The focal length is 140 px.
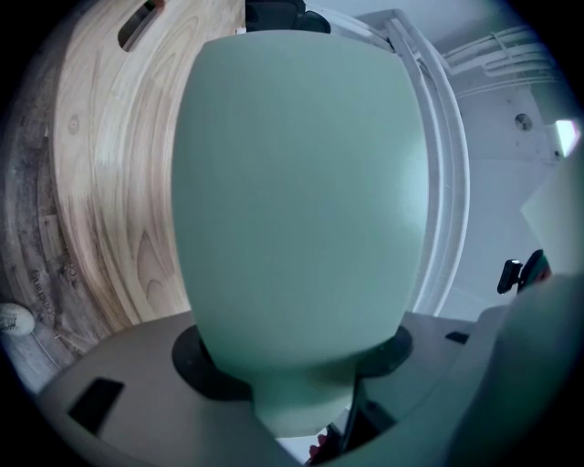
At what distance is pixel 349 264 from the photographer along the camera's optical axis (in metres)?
0.050

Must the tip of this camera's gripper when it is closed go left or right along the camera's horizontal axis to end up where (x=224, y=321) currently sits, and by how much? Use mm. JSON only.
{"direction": "left", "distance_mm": 39}

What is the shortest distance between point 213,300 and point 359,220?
0.066 meters

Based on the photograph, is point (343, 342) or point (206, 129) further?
point (343, 342)

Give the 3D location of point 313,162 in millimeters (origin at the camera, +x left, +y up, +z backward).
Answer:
(-7, 23, -42)

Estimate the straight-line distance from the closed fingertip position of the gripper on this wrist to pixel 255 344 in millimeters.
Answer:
60

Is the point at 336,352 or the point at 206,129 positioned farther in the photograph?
the point at 336,352

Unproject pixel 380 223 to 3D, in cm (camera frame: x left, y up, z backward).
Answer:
(-3.3, 0.4, -4.8)

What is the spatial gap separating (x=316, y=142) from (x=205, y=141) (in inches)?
1.46

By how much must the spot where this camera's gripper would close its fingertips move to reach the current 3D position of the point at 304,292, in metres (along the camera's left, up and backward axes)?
(0.003, 0.031, 0.059)

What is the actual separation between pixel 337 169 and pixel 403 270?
5.4 cm

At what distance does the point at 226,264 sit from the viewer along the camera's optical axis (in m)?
0.047

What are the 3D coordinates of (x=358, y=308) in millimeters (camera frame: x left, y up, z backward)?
(-29, -34, -54)

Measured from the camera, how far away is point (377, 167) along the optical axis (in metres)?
0.043

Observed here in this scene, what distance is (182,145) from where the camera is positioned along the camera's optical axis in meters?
0.036

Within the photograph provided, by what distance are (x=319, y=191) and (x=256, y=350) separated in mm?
79

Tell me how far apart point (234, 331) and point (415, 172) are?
108 millimetres

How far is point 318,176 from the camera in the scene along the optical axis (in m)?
0.043

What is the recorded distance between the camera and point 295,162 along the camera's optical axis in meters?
0.041

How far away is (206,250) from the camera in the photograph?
0.046m

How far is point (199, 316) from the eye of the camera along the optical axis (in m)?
0.052

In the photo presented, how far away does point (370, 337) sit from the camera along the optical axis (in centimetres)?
5.7

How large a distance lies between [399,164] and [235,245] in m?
0.070
